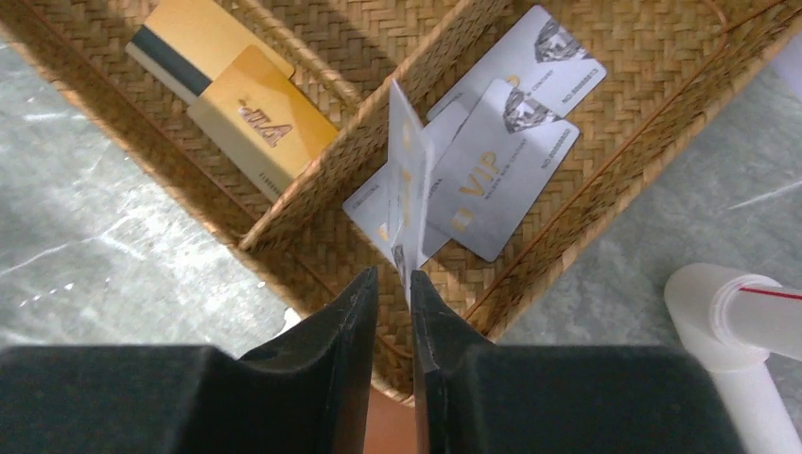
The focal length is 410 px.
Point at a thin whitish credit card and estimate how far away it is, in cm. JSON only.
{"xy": [514, 141], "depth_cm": 21.9}
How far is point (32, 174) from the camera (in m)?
0.239
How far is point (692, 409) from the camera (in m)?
0.030
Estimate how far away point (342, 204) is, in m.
0.225
